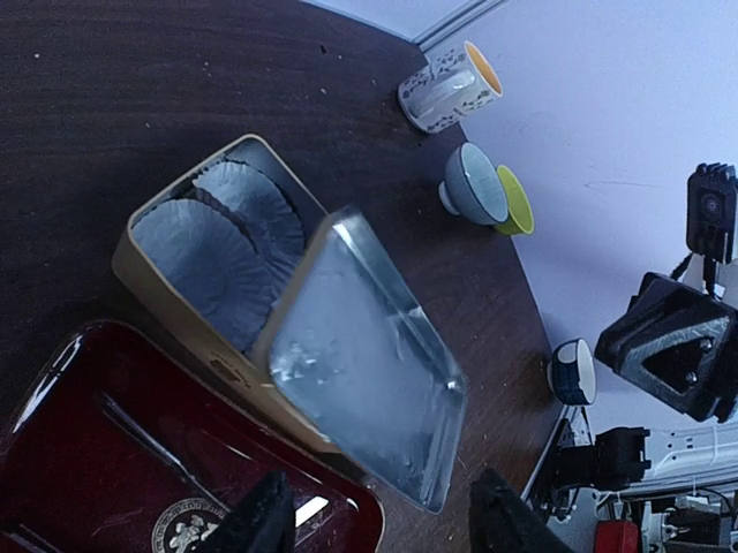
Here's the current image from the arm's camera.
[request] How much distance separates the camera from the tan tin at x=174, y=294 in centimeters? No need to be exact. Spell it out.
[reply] seventeen centimetres
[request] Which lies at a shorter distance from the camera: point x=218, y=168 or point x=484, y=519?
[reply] point x=484, y=519
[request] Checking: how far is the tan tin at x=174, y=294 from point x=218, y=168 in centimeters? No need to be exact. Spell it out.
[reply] ten centimetres
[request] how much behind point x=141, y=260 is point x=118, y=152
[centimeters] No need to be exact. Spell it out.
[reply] four centimetres
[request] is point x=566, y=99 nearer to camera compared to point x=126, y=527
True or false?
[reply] false
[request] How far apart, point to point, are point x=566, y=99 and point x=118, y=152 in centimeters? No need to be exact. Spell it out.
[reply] sixty-five centimetres
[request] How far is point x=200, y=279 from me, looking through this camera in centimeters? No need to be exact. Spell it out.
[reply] twenty-two centimetres
